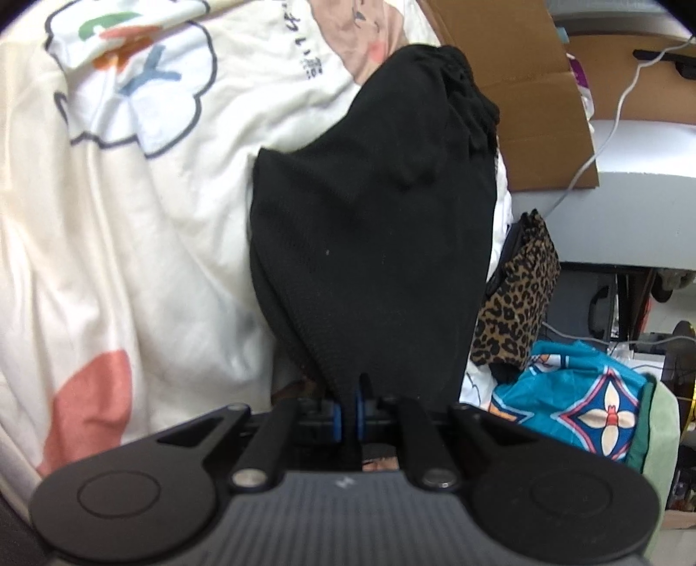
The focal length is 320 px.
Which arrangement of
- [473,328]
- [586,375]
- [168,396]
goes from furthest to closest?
[586,375]
[473,328]
[168,396]

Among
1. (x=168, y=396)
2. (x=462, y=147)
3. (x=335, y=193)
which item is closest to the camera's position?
(x=168, y=396)

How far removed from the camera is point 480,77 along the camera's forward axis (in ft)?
1.476

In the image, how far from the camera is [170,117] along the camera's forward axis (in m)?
0.140

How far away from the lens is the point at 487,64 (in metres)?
0.423

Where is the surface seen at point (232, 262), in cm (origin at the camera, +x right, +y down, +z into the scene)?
(-6.5, -2.5, 17.8)

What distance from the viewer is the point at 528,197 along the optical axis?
1.871ft

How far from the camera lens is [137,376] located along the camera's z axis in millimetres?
123

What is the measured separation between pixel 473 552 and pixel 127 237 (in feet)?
0.561

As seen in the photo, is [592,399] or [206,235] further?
[592,399]

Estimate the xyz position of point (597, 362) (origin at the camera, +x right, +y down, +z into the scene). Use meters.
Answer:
(0.490, 0.109, 0.472)

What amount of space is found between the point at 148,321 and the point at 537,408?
0.645m

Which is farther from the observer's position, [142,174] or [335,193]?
[335,193]

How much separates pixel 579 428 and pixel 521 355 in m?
0.200

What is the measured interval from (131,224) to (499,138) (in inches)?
25.13

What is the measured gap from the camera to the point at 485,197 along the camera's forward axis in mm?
417

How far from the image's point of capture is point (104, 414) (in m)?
0.107

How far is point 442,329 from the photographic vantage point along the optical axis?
342mm

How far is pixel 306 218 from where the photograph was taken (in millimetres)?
199

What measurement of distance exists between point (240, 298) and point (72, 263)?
10.1cm

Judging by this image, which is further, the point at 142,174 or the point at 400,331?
the point at 400,331

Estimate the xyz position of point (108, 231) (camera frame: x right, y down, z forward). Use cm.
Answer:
(-11.0, -3.5, 11.7)

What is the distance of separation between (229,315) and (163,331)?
0.137ft
